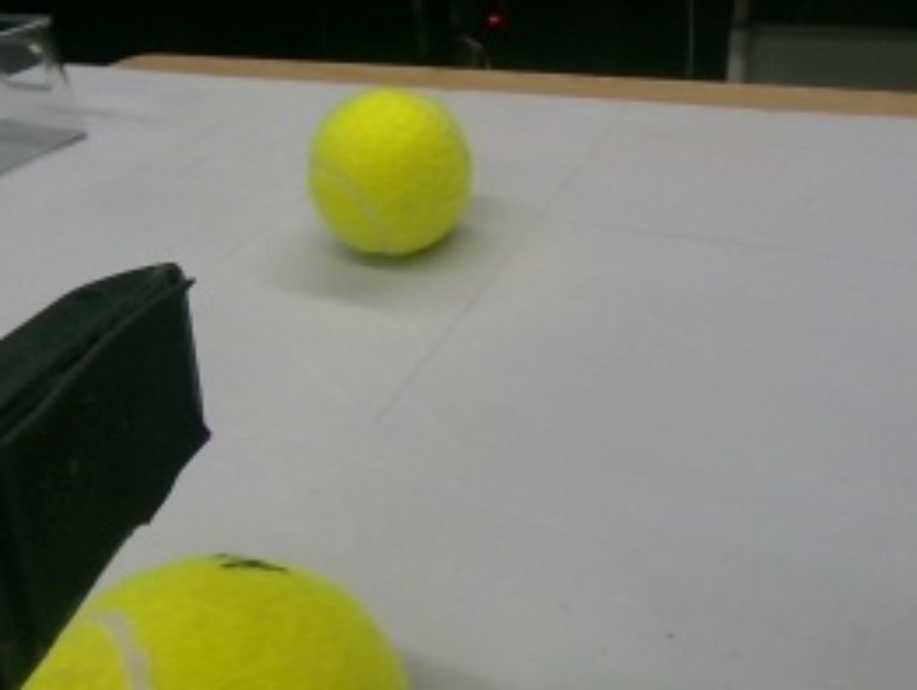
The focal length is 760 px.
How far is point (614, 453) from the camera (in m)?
0.21
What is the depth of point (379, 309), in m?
0.28
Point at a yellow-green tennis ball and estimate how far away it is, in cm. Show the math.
Pixel: (390, 155)
Edges: (390, 89), (390, 253)
Size in pixels = 253 - 89 = 164 px
True size ≈ 6.3 cm
Depth = focal length · true size / size in pixels = 760 · 6.3 / 164 = 29.2 cm
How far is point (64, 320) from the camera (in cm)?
7.5
